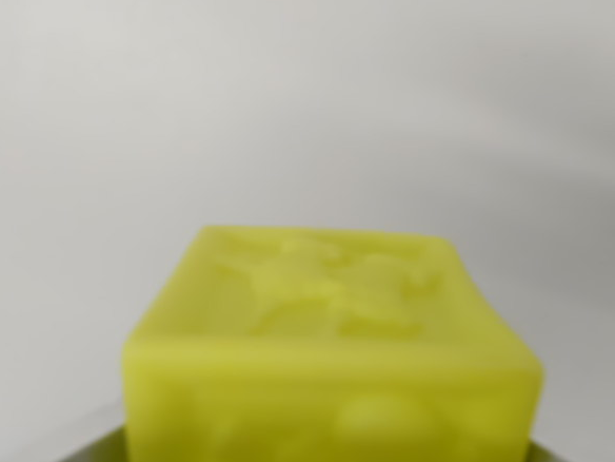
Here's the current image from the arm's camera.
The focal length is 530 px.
<question>Which is the more faraway one, pixel column 80, row 71 or pixel column 70, row 357? Reply in plain English.</question>
<answer>Comparing how far pixel column 80, row 71 and pixel column 70, row 357 are from the camera, the farther is pixel column 70, row 357.</answer>
<question>Distance of pixel column 204, row 91 from camera < 800 mm?</question>
<answer>Yes.</answer>
<question>From the camera's point of view, which is nearer: pixel column 423, row 15 or pixel column 593, row 357? Reply in plain English.</question>
<answer>Of pixel column 423, row 15 and pixel column 593, row 357, the lower depth value goes to pixel column 423, row 15.</answer>
<question>Find the distance between pixel column 579, row 85 and the camera. No need to be exact. Reply in plain English.</question>
<answer>Pixel column 579, row 85 appears at a camera distance of 340 mm.</answer>
<question>Depth reading at pixel column 476, row 237? No need to be exact. Reply in plain English.</question>
<answer>Seen from the camera, pixel column 476, row 237 lies at a depth of 371 mm.</answer>
<question>Kindly provide the distance between pixel column 423, row 15 and pixel column 80, row 71. No need to be exact. Reply in plain English.</question>
<answer>The straight-line distance between pixel column 423, row 15 and pixel column 80, row 71 is 221 mm.</answer>
